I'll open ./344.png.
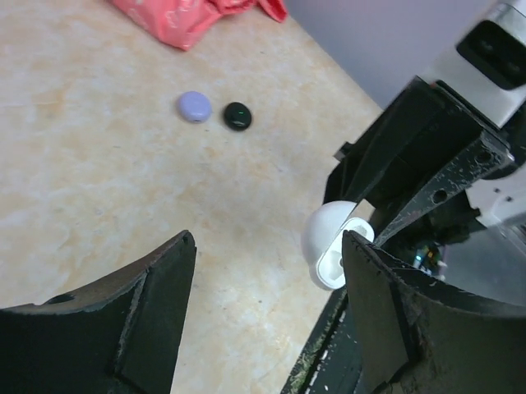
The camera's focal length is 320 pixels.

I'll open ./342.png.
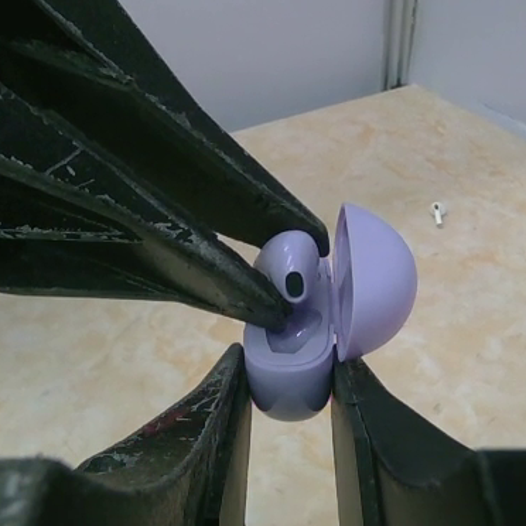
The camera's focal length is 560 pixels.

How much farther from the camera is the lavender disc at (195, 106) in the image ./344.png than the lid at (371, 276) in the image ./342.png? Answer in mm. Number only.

353

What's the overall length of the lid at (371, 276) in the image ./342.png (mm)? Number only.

32

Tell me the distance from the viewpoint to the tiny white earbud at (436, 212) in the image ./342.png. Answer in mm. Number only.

564

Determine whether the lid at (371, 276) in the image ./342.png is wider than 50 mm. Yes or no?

No

